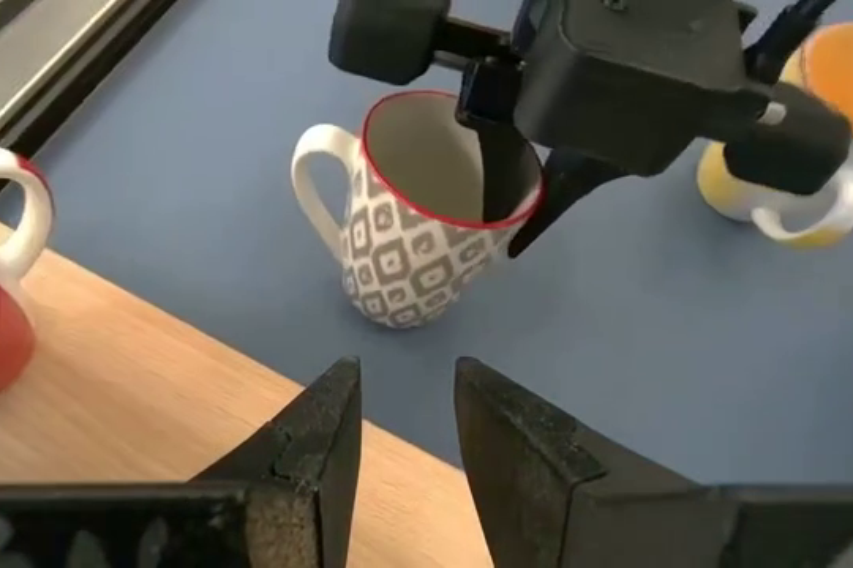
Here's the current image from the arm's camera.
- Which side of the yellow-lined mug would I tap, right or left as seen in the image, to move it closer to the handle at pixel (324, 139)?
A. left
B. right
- B
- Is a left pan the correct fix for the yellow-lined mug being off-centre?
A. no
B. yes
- A
